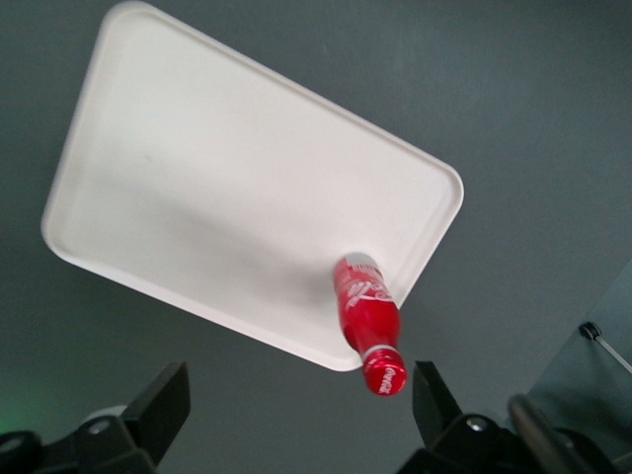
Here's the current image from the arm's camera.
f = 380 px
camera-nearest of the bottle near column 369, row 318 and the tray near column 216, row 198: the bottle
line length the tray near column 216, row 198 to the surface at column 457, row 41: 24.8 cm
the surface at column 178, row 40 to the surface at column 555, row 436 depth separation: 21.8 cm
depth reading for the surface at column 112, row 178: 33.6 cm
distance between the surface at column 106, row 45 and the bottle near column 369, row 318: 29.8 cm
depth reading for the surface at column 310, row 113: 32.7 cm
